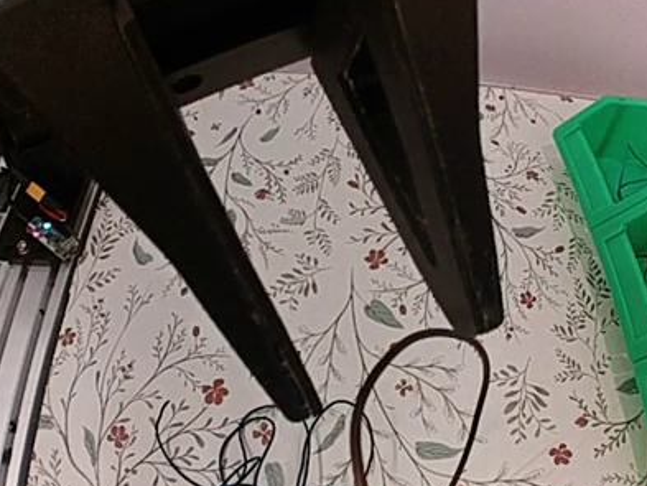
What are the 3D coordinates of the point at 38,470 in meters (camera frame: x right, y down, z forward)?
(-0.205, 0.157, 0.342)

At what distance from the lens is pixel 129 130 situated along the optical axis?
7.1 cm

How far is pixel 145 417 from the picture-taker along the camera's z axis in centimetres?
36.9

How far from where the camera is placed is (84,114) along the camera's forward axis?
7.0cm

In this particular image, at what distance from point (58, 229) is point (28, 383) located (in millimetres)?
131

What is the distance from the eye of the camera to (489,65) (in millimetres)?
631

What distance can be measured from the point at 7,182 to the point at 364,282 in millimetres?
363

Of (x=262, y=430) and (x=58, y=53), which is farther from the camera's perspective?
(x=262, y=430)

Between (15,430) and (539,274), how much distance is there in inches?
17.12

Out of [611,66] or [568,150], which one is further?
[611,66]

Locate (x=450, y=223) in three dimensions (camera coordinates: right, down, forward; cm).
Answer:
(2.0, -0.3, 8.7)

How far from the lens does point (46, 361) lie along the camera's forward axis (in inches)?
15.49

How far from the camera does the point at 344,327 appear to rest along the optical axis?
413mm

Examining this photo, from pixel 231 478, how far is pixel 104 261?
8.19 inches

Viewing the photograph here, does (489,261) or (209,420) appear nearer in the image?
(489,261)

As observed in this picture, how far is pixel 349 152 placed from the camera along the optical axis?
51.4cm

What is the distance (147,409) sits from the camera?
373 mm
